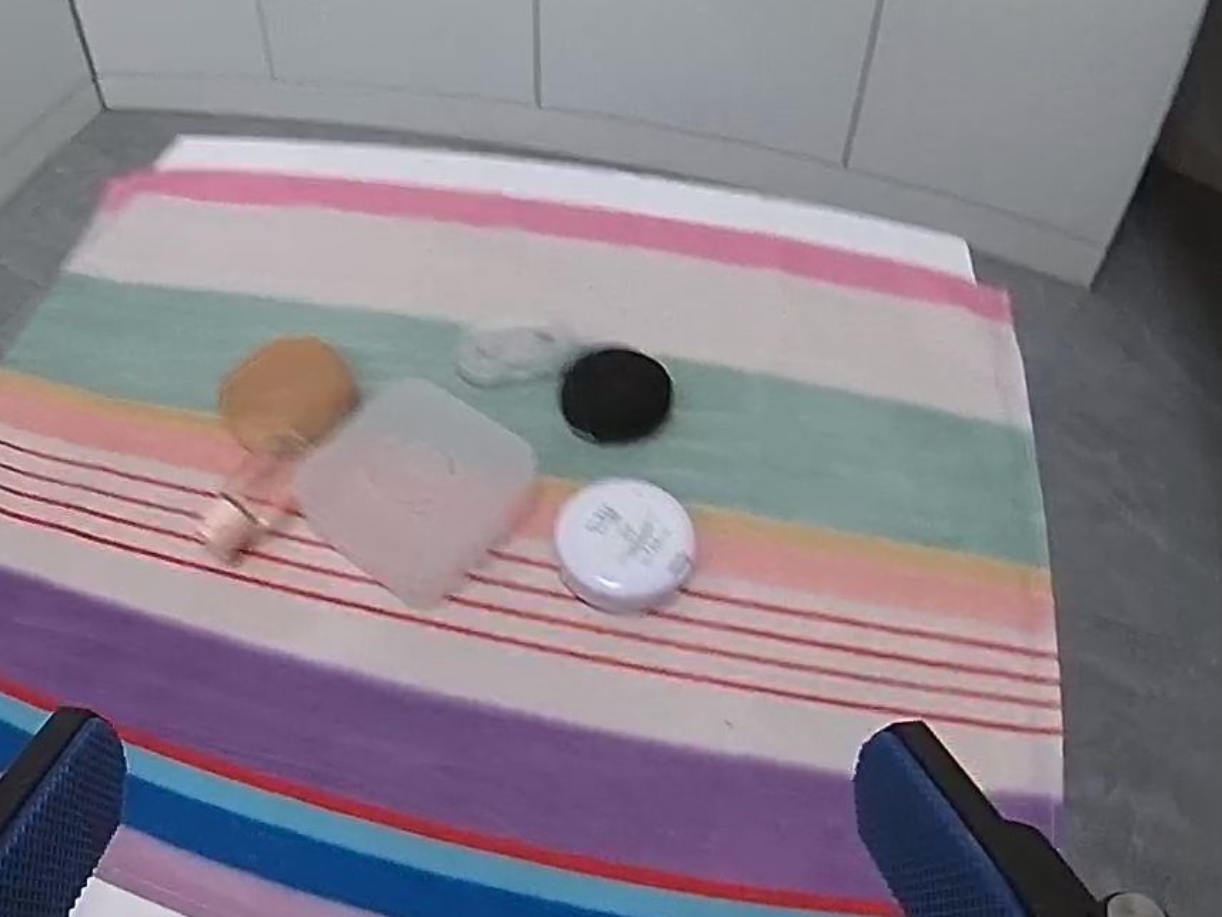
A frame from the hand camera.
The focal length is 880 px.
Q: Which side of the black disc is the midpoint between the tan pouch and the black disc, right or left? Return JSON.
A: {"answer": "left"}
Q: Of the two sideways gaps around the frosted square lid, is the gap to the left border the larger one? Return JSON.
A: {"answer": "no"}
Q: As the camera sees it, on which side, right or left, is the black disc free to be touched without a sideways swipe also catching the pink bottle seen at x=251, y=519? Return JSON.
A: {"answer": "right"}
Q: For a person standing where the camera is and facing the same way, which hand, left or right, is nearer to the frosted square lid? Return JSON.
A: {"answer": "left"}
